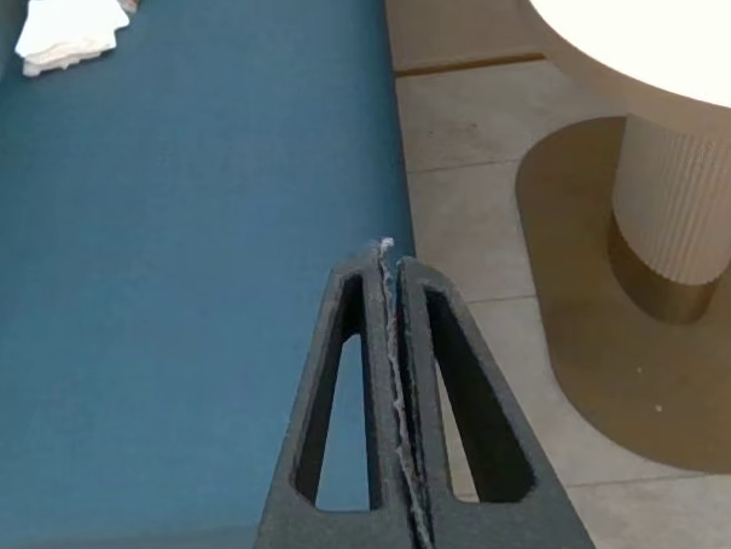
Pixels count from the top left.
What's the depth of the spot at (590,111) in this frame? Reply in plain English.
The distance from the camera to the spot at (590,111) comes out to 155.5 cm.

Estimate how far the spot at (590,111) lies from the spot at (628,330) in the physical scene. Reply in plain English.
In the real scene, the spot at (628,330) and the spot at (590,111) are separated by 52.7 cm, point to point.

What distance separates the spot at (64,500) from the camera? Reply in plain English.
The distance from the camera to the spot at (64,500) comes out to 59.7 cm.

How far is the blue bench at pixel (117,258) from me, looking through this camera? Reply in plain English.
From the viewpoint of this photo, the blue bench at pixel (117,258) is 77.8 cm away.

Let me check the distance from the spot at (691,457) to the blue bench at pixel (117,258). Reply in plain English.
The straight-line distance between the spot at (691,457) and the blue bench at pixel (117,258) is 77.9 cm.

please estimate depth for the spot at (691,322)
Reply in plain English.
Seen from the camera, the spot at (691,322) lies at a depth of 121.0 cm.

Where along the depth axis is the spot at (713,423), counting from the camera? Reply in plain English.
Looking through the camera, the spot at (713,423) is about 109.4 cm away.

